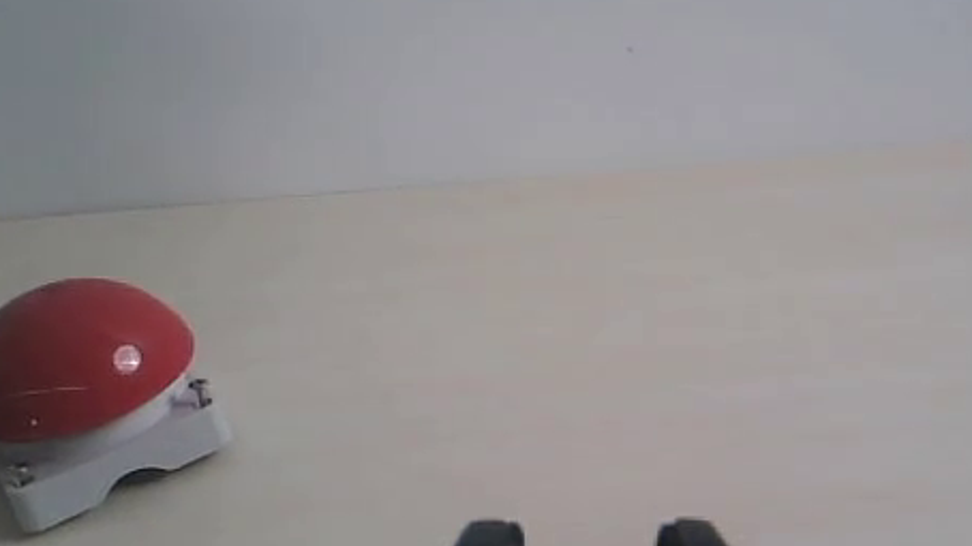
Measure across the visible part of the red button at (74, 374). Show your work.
True size ≈ 8.7 cm
Edge pixels: (34, 288), (122, 478)
Size in the image = √((122 − 34)² + (478 − 288)²) = 209 px
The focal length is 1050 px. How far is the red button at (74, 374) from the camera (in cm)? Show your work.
Depth = focal length × true size / size in the image = 1050 × 8.7 / 209 = 43.7 cm
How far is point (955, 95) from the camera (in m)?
0.68
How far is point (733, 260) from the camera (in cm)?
57.8
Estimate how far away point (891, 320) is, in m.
0.52
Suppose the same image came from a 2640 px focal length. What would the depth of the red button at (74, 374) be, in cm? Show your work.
Depth = focal length × true size / size in the image = 2640 × 8.7 / 209 = 109.9 cm
